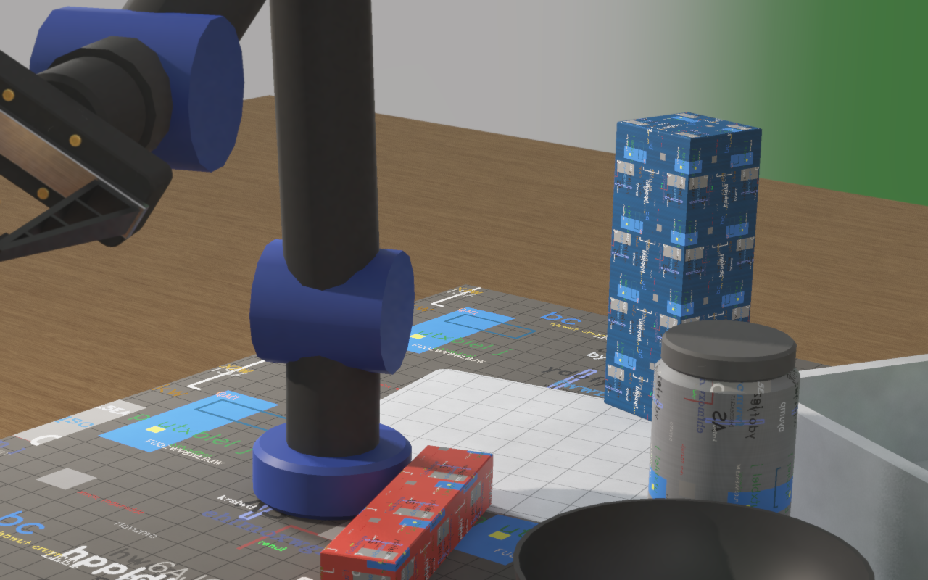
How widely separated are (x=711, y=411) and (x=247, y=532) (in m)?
0.300

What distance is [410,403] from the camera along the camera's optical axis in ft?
4.861

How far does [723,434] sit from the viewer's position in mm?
1144

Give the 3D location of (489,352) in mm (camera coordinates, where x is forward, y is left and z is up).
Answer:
(1609, -20, -50)

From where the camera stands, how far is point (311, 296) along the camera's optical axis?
1.237 metres

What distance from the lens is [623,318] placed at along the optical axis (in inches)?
57.56

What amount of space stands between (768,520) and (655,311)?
33.6cm

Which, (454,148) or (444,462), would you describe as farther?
(454,148)

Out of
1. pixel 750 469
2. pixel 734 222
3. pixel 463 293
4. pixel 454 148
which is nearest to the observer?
pixel 750 469

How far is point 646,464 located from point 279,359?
27.1 cm

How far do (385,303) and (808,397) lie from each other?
29.4cm

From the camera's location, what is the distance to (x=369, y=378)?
4.162ft

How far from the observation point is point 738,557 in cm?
112.5

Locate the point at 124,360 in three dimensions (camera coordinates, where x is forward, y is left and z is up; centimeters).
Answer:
(443.9, 74.1, -15.4)

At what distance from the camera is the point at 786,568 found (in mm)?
1109

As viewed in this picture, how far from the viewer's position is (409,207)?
232.06 inches

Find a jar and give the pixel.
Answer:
[725,415]

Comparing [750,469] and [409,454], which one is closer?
[750,469]
